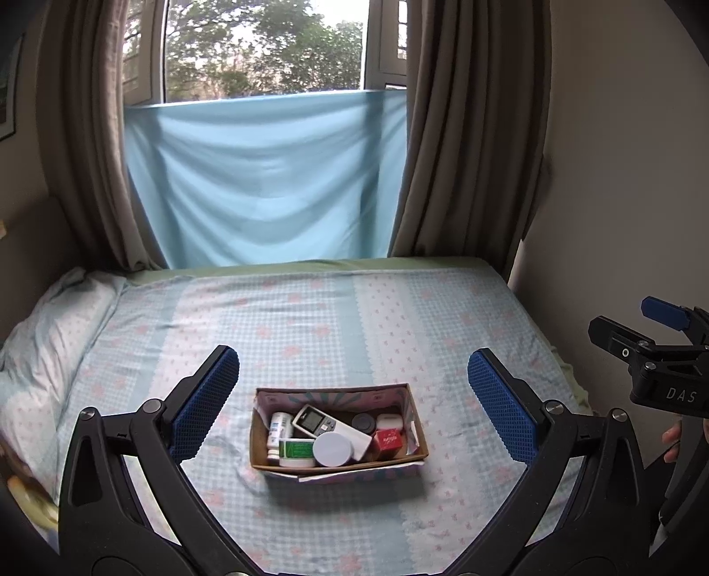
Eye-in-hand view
(1) If you measured from the camera, how much farther would the blue cloth seen at (266, 177) be than the white bottle seen at (277, 433)? Round it.
Solution: 19 inches
(2) For this image, is the bed seen at (310, 319) less than 70 inches away from the camera? (Y/N)
Solution: Y
(3) So how far away from us is the shallow cardboard box seen at (412, 417) in this picture? Round it.
Solution: 19 inches
(4) I want to know how far the white round lid jar seen at (333, 449) is from the camera. Round it.
Solution: 16 inches
